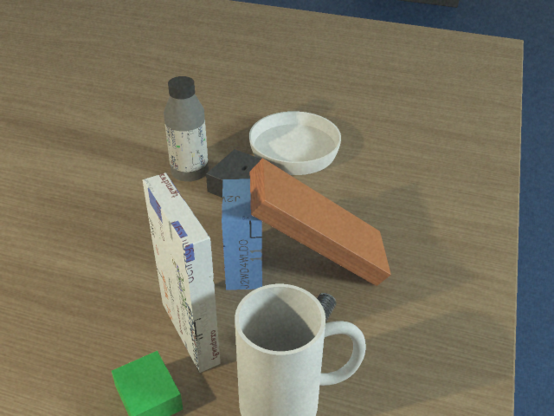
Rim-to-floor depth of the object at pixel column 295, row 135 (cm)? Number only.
1.7
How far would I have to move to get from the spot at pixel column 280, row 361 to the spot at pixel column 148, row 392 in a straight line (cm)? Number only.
13.8
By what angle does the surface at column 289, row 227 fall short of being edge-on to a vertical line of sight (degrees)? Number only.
0
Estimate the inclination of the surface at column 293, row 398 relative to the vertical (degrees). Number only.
0
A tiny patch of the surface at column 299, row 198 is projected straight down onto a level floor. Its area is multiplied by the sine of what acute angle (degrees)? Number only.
52
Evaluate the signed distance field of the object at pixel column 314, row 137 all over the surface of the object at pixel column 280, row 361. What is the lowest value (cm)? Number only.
28.6
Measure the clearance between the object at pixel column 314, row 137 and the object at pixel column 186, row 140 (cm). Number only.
5.8
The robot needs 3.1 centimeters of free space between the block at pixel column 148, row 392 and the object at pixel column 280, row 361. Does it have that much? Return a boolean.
True
